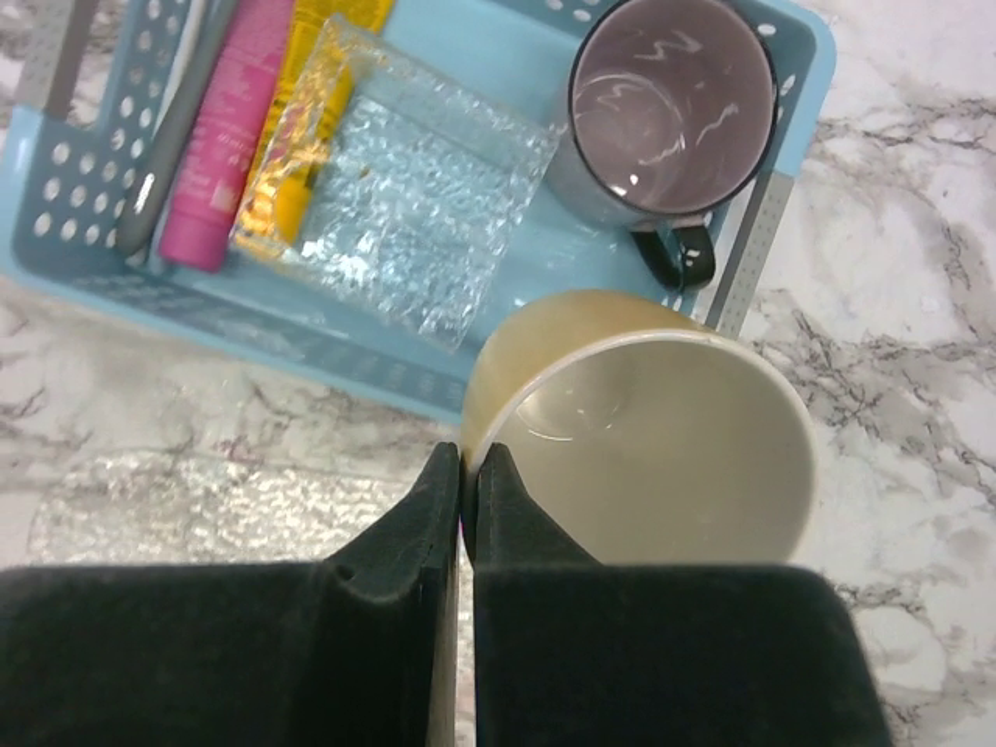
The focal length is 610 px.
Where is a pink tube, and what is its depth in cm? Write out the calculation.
Position in the image: (215, 167)
Edges: (196, 120), (257, 138)
Apparent size = √((257 − 196)² + (138 − 120)²) = 64 px
Physical size ≈ 2.8 cm
Depth = focal length × physical size ÷ apparent size = 610 × 2.8 ÷ 64 = 26.7 cm
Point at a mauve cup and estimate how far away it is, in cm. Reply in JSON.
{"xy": [665, 109], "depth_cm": 32.7}
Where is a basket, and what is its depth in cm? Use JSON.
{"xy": [67, 178], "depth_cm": 24.6}
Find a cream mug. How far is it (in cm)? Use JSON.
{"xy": [662, 442], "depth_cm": 19.3}
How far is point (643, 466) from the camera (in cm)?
19.6
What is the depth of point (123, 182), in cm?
28.3
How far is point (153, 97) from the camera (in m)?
0.282
